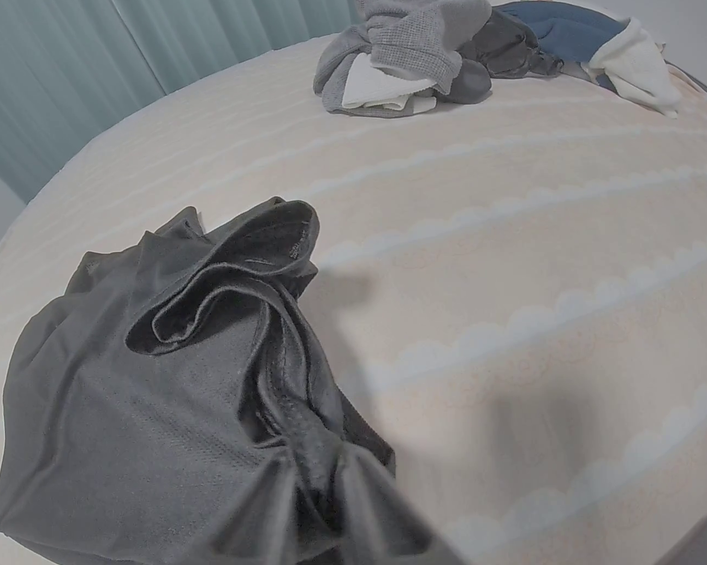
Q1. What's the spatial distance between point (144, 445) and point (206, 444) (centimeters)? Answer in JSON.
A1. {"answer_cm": 3.5}

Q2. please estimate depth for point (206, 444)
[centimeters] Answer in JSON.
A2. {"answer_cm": 9.6}

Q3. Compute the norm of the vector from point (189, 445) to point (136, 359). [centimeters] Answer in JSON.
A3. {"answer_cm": 6.2}

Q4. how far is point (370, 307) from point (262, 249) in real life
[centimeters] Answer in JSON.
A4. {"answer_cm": 6.1}

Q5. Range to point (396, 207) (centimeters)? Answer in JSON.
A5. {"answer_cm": 18.7}

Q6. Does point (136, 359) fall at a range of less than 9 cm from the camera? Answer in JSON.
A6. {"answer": false}

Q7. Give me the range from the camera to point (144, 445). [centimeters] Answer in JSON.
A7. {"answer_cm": 9.6}

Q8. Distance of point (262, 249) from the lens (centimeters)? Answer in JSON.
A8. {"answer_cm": 12.1}

